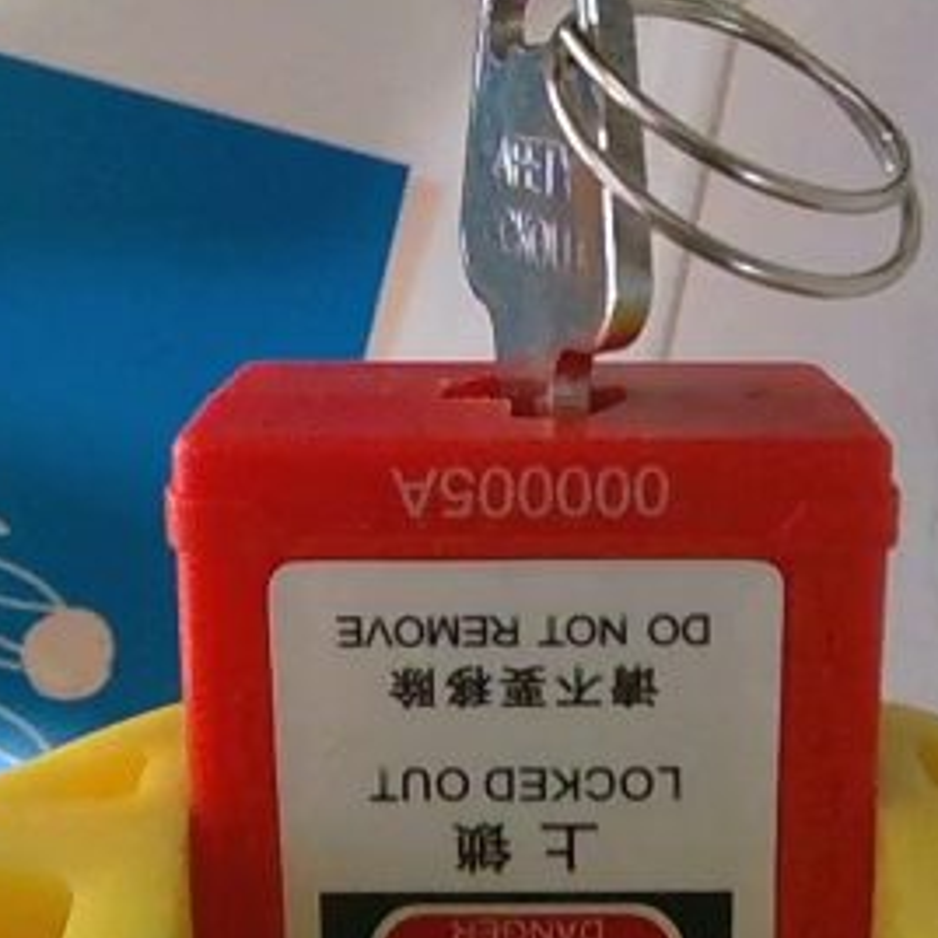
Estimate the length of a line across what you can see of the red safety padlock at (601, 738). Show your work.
Physical size ≈ 3.6 cm
Opposite edges: (187, 738), (876, 738)
Size in the image = 876 − 187 = 689 px
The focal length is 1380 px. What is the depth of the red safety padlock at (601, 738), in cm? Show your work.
Distance from the camera = focal length × physical size / size in the image = 1380 × 3.6 / 689 = 7.2 cm
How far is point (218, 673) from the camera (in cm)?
7.2
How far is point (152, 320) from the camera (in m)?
0.566
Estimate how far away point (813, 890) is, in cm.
7.3
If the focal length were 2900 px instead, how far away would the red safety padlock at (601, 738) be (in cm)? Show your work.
Distance from the camera = focal length × physical size / size in the image = 2900 × 3.6 / 689 = 15.2 cm
